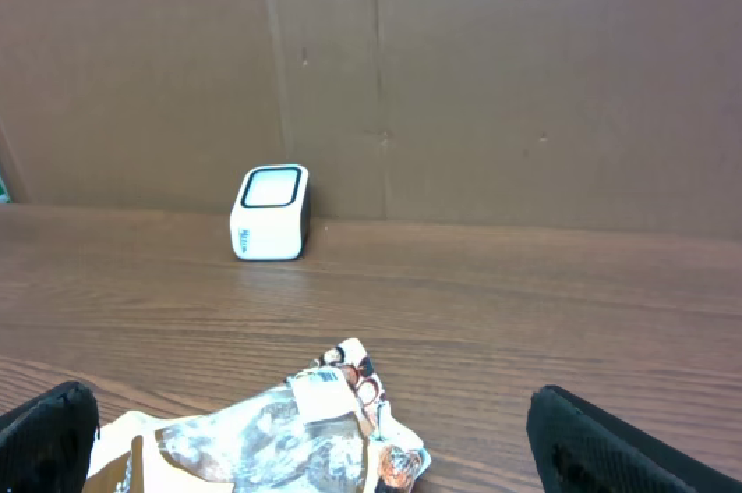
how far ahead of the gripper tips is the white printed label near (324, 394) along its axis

16.6 centimetres

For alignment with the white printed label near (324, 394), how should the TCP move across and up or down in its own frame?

right by 0.5 centimetres / down by 15.3 centimetres

